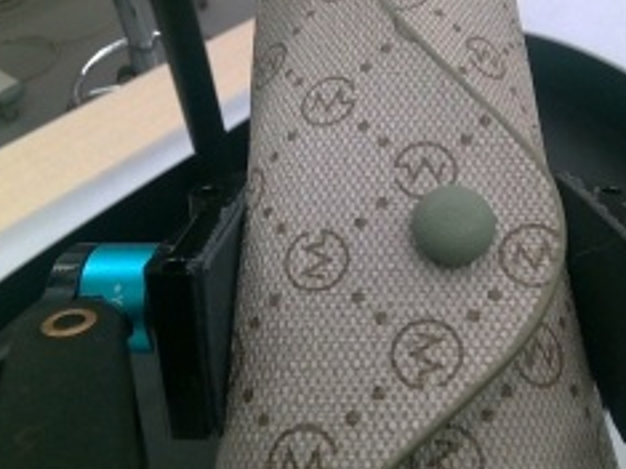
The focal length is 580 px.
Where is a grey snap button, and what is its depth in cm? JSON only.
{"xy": [454, 217], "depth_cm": 8.1}
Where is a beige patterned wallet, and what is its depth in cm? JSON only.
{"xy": [419, 425], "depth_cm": 7.4}
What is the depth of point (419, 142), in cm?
9.0
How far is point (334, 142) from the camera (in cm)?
9.2
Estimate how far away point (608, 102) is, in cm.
24.1
